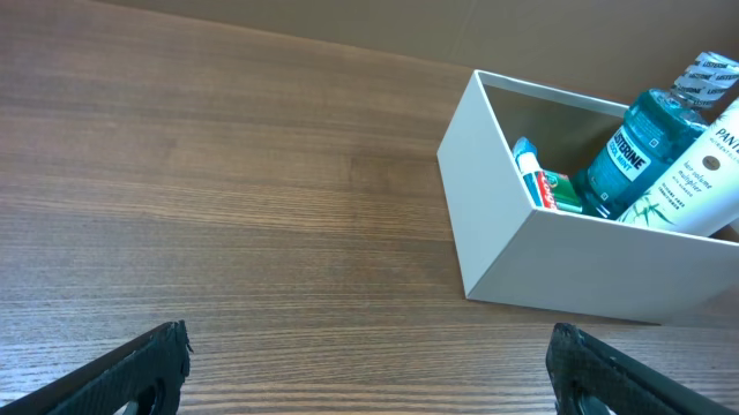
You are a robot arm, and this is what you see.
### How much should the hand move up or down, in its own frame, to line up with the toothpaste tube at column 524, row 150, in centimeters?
down 4.0 centimeters

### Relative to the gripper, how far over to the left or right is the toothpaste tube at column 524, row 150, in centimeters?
right 15.5 centimeters

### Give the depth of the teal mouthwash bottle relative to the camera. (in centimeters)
approx. 30.3 centimeters

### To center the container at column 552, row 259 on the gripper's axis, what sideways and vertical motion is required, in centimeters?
right 12.3 centimeters and down 7.0 centimeters

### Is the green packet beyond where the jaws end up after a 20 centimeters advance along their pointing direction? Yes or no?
yes

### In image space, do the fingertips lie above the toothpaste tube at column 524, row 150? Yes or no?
no

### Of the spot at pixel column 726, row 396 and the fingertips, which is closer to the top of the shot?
the fingertips

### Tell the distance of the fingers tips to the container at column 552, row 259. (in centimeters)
approx. 19.9 centimeters

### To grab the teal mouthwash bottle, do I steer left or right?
right

